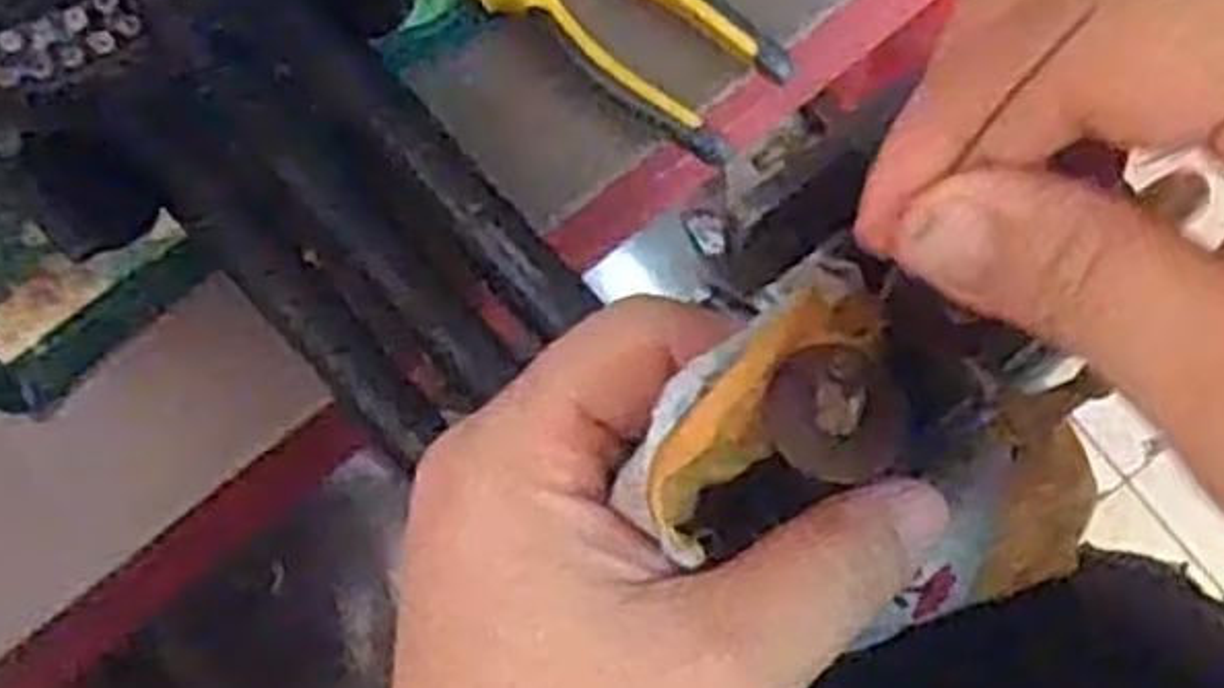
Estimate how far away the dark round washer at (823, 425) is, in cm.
26.5
